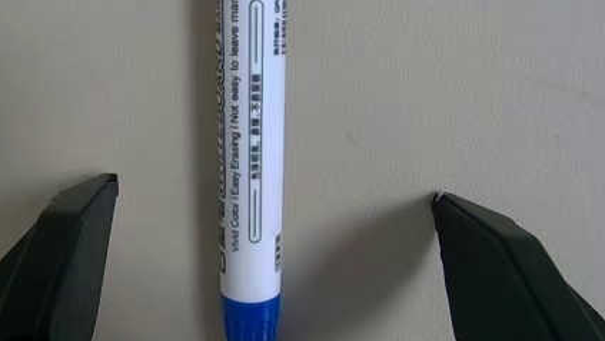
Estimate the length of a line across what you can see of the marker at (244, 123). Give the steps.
Actual span: about 1.4 cm
Edge pixels: (219, 123), (283, 123)
Apparent span = 283 - 219 = 64 px
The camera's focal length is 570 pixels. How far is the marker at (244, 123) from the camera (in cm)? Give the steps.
Depth = focal length * actual span / apparent span = 570 * 1.4 / 64 = 12.5 cm
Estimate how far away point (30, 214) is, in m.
0.15
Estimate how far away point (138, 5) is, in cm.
12.7
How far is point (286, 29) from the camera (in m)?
0.12
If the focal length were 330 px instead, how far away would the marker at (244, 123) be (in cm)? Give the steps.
Depth = focal length * actual span / apparent span = 330 * 1.4 / 64 = 7.2 cm
